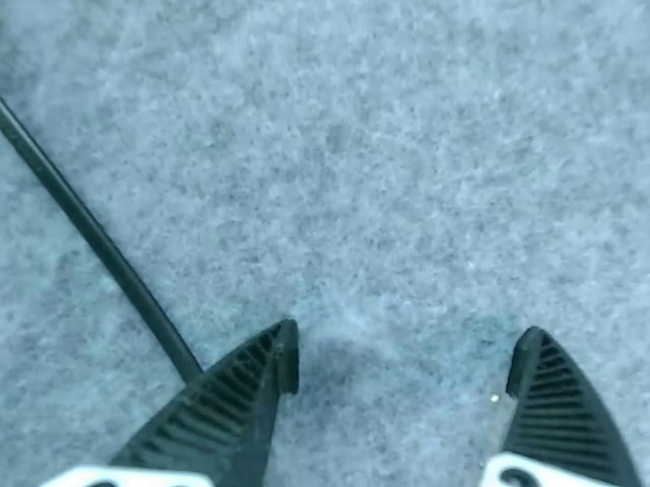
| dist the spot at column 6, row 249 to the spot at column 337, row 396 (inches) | 3.8 |
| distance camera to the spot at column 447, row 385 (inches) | 4.7 |
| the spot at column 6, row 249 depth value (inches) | 4.8 |
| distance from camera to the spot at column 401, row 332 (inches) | 4.7 |
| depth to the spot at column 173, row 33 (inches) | 4.7 |
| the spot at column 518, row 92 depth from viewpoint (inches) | 4.6 |
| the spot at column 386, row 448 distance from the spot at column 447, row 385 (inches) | 0.9 |
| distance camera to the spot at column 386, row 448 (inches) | 4.8 |
